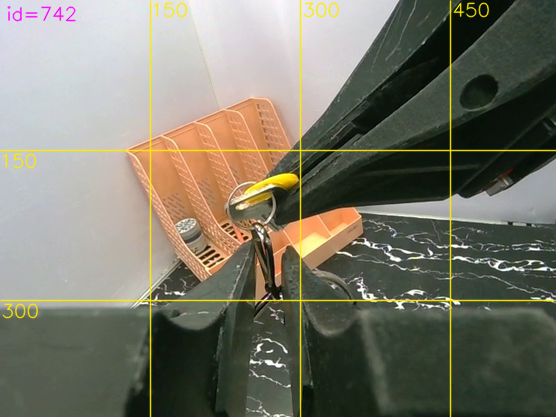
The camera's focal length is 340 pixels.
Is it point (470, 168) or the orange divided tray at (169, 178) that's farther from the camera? orange divided tray at (169, 178)
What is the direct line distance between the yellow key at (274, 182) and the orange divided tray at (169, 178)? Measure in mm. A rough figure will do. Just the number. 682
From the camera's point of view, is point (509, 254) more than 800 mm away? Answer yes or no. no
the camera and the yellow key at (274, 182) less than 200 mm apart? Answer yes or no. yes
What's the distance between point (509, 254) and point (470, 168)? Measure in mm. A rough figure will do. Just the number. 570
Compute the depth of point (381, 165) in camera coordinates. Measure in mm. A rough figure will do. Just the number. 123
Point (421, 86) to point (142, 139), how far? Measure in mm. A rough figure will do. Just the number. 711
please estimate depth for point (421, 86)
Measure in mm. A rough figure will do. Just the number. 111
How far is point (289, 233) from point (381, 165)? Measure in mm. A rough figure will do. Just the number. 559
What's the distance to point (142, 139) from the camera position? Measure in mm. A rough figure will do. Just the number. 732
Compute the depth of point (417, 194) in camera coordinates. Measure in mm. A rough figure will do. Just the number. 142
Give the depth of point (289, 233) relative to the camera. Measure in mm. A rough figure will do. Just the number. 679
